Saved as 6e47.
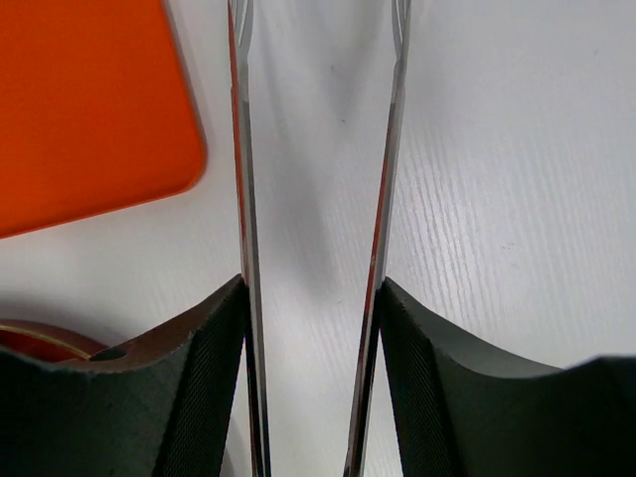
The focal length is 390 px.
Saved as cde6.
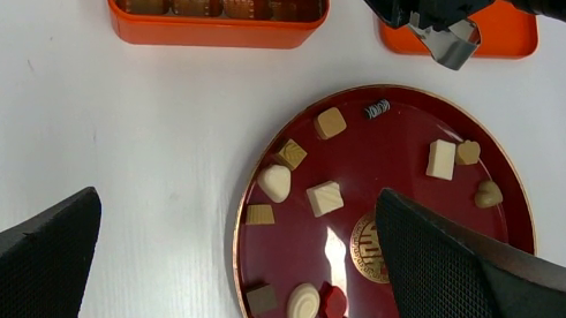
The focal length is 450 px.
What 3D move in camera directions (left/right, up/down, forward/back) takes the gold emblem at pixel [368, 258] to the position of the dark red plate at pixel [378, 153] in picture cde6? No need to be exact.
right by 1 cm, up by 10 cm and forward by 1 cm

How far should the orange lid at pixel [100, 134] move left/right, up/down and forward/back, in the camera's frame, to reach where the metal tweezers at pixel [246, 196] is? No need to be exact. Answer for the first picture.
right by 9 cm, down by 4 cm and forward by 0 cm

